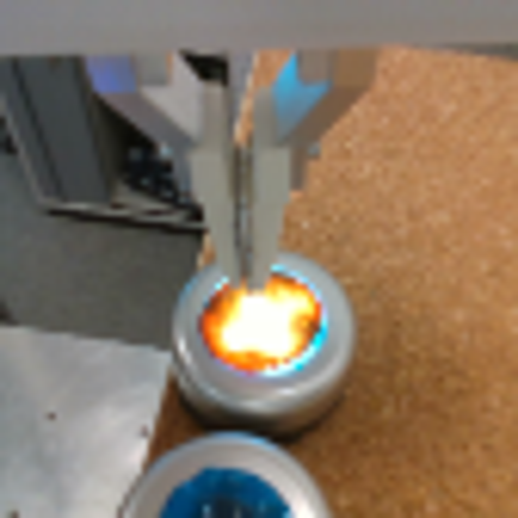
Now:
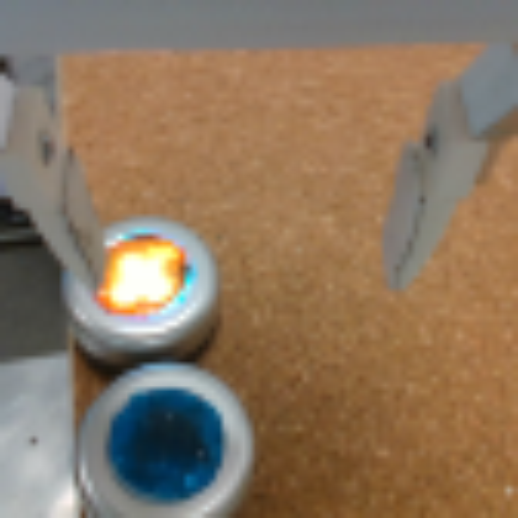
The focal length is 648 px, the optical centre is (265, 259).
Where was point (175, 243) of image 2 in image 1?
[314, 293]
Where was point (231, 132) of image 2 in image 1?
[422, 176]
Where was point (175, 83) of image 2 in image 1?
[375, 107]
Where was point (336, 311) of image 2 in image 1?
[494, 433]
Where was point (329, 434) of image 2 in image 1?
out of view
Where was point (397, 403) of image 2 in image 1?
out of view
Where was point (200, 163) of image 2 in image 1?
[376, 203]
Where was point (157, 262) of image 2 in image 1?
[286, 310]
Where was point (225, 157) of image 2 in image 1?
[407, 203]
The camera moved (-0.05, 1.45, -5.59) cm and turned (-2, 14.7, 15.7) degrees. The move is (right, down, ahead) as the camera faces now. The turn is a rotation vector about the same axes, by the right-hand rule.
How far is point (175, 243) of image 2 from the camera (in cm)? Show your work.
In image 1: (314, 293)
Lens distortion: small
Without the rotation = (314, 293) rotated by (2, -14.7, -15.7) degrees = (153, 279)
Disparity in y = 279 − 243 = 36 px
Pixels from centre = 279 − 259 = 20 px
Depth = (focal length × move down − pixels from centre × move ahead) / disparity = (648 × 1.45 − 20 × (-5.59)) / 36 = (939.6 − (-111.8)) / 36 = 1051.4 / 36 = 29.2 cm
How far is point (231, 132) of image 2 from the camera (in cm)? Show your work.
In image 1: (422, 176)
Lens distortion: small
Without the rotation = (422, 176) rotated by (2, -14.7, -15.7) degrees = (225, 139)
Disparity in y = 139 − 132 = 7 px, too small to triangulate
Estimated depth ≈ 38.2 cm
